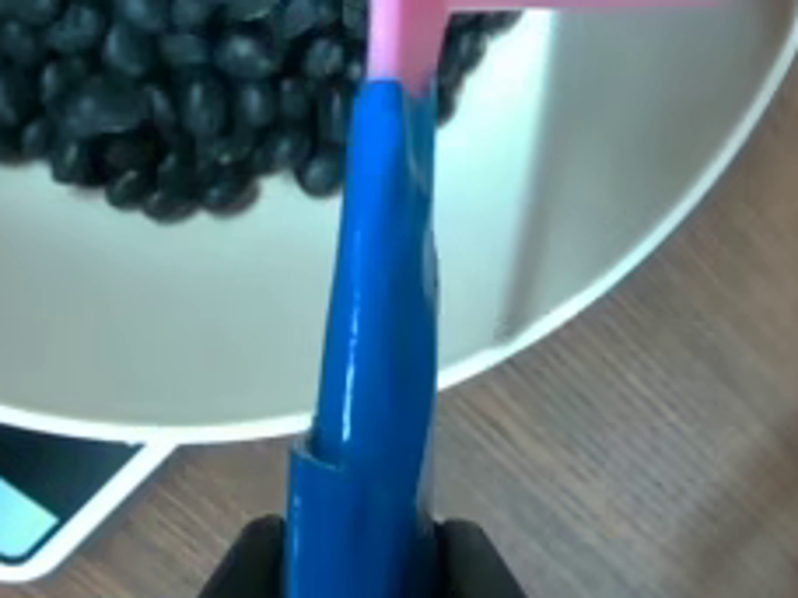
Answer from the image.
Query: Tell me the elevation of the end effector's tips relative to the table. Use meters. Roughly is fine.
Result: 0.16
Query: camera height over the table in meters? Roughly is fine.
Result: 0.24
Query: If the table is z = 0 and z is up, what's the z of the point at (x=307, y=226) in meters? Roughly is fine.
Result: 0.06
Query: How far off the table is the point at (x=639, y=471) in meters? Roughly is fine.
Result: 0.00
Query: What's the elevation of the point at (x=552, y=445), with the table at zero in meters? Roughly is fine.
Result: 0.00
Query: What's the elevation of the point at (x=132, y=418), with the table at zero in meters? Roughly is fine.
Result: 0.10
